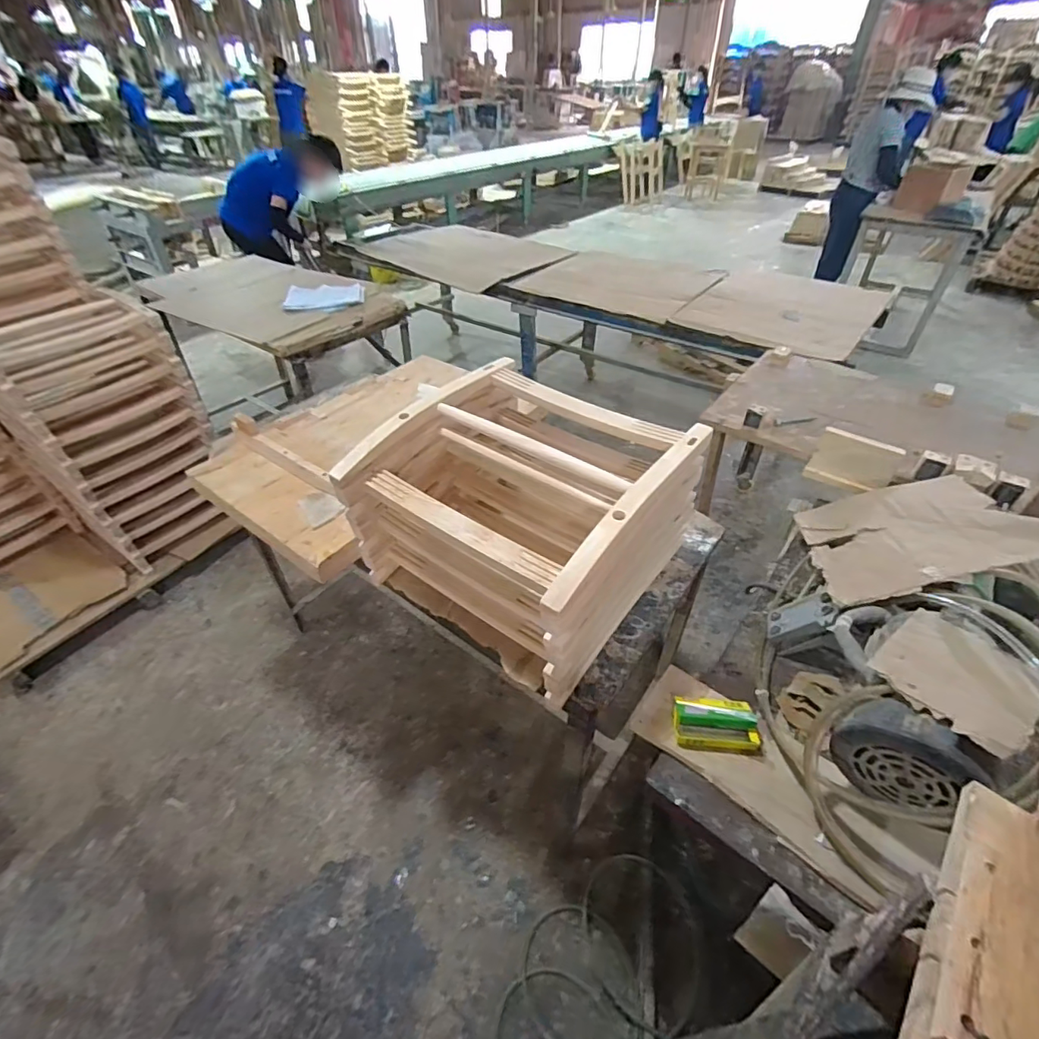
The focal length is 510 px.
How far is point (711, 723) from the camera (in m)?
0.805
